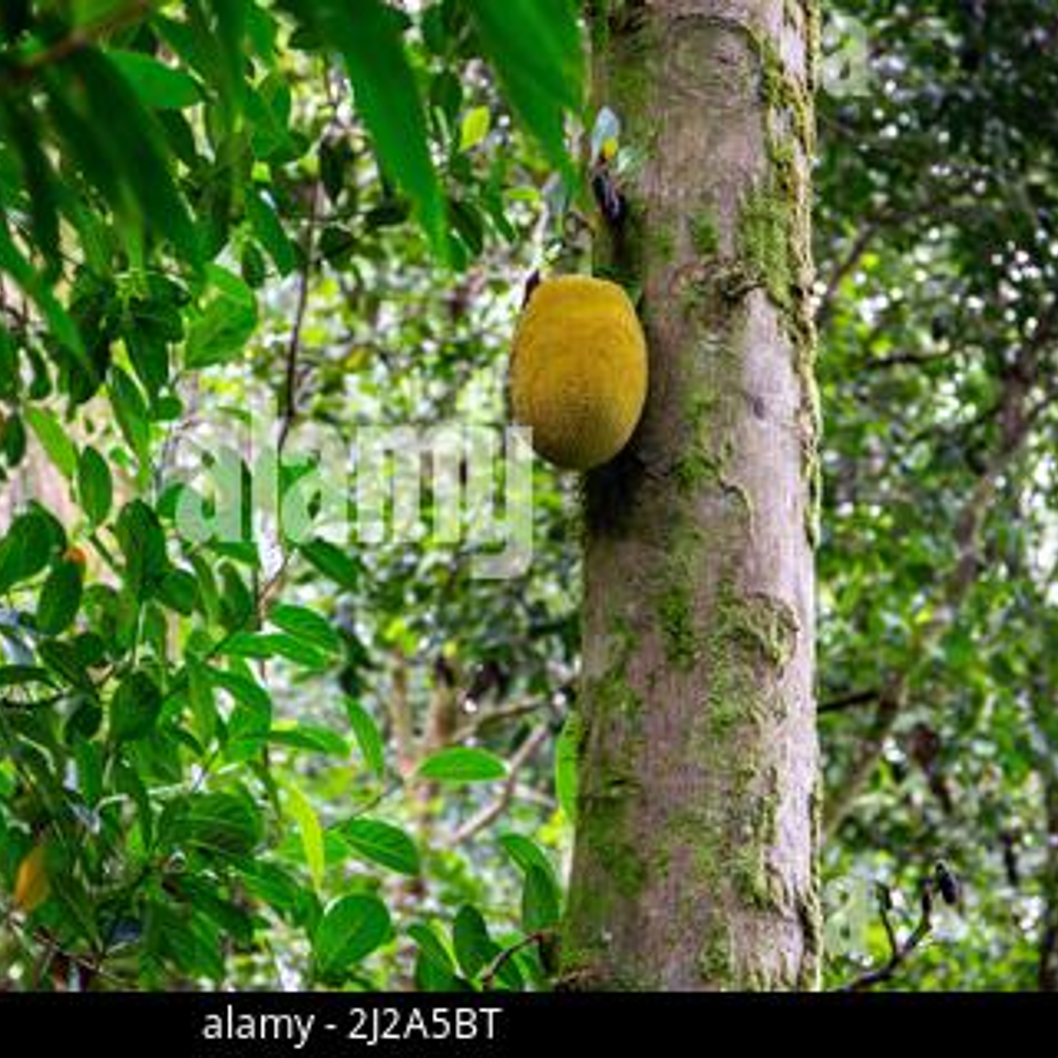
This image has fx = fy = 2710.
Between the jackfruit at (580, 371) and the surface at (31, 626), the one closer to the camera is the jackfruit at (580, 371).
The z-distance from the camera to the thin twig at (891, 934) is 4.5 m.
The estimated depth of the surface at (629, 897) from the camera is 4.1 m.
The estimated depth of the surface at (762, 844) from the camera is 4.1 m.
The distance between the camera and the surface at (596, 143) comes out to 4.4 m.
The Euclidean distance from the thin twig at (891, 934) to the jackfruit at (580, 371) measures 1.1 m.
The surface at (596, 143) and the surface at (31, 626) sit about 1.4 m from each other.
